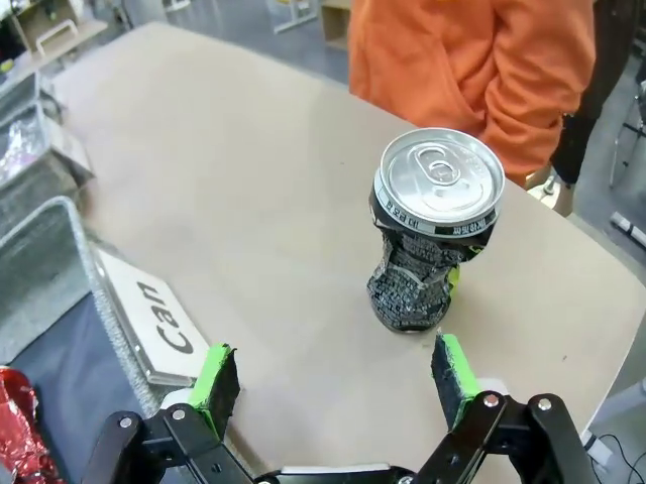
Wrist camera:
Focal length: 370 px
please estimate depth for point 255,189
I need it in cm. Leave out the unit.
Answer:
34.2
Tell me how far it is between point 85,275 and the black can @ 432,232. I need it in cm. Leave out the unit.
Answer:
29.9
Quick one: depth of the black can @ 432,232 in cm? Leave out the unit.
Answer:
14.4
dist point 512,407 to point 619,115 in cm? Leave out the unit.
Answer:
258.8
